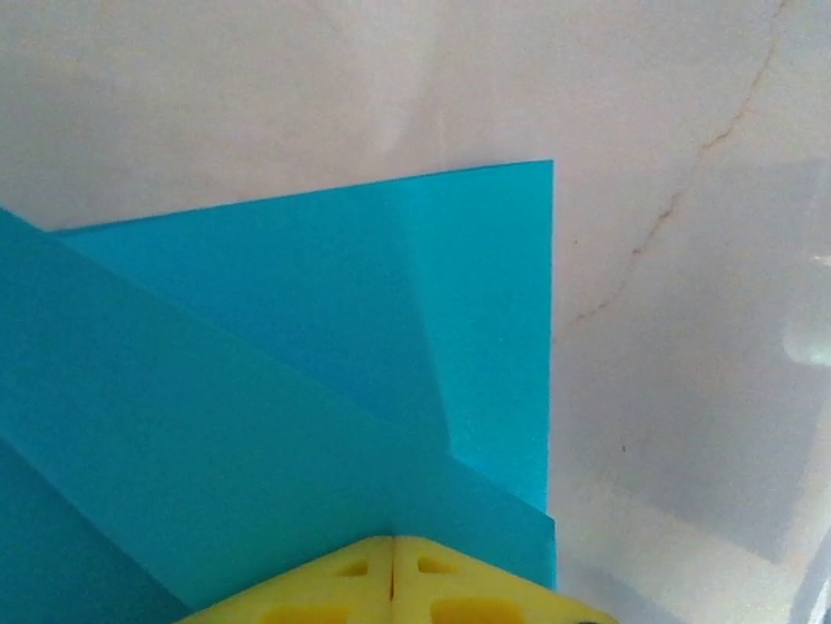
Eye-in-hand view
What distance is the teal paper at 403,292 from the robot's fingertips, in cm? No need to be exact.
About 4cm from the teal paper at 403,292.
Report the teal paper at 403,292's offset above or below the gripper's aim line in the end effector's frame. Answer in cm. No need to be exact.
Move the gripper 4cm up.
